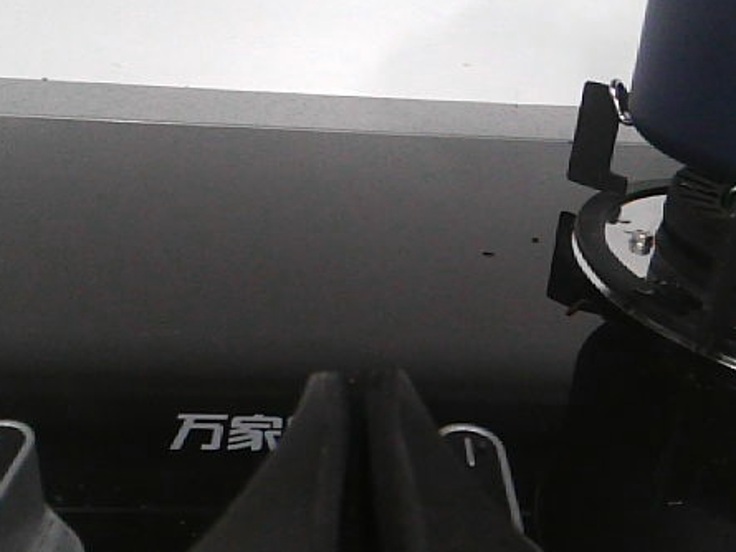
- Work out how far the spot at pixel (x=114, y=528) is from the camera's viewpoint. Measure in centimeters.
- The camera is 20.5 cm from the spot at pixel (x=114, y=528).
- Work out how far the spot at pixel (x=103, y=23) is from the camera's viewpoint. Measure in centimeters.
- The camera is 52.9 cm from the spot at pixel (x=103, y=23).
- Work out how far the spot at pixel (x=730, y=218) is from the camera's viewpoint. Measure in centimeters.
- The camera is 26.6 cm from the spot at pixel (x=730, y=218).
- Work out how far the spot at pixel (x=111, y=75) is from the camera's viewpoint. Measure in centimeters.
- The camera is 54.7 cm from the spot at pixel (x=111, y=75).
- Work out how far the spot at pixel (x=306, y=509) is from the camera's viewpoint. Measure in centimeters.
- The camera is 7.3 cm from the spot at pixel (x=306, y=509).
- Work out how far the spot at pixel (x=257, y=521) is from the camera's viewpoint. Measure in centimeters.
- The camera is 7.1 cm from the spot at pixel (x=257, y=521).
